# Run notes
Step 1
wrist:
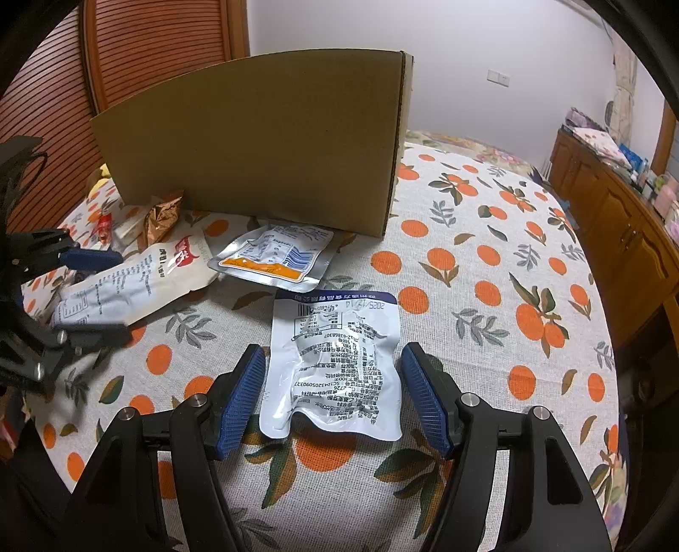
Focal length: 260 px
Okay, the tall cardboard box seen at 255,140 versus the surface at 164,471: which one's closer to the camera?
the surface at 164,471
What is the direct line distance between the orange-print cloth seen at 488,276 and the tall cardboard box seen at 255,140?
about 0.177 metres
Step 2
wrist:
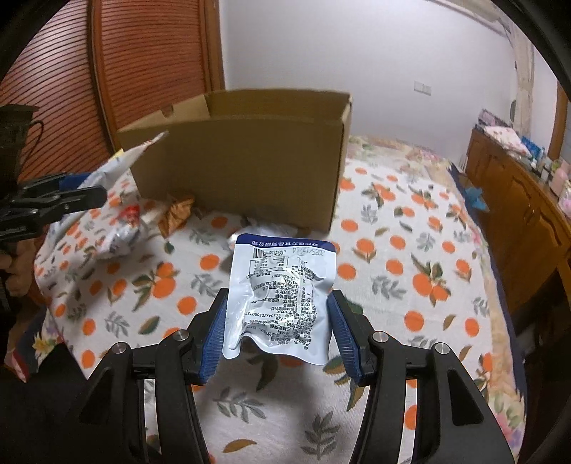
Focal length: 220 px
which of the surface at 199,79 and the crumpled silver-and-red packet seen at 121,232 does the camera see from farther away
the surface at 199,79
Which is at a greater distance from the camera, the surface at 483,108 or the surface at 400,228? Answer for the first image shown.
the surface at 483,108
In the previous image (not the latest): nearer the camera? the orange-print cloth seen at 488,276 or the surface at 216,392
the surface at 216,392
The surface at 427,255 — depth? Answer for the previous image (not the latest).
about 0.169 metres
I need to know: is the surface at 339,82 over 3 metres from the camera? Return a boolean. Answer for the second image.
false
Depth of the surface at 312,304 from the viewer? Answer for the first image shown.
about 0.133 metres
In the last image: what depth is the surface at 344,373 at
about 0.134 metres
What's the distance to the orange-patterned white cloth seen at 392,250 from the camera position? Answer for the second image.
about 0.218 metres
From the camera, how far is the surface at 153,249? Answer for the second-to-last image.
about 0.166 metres
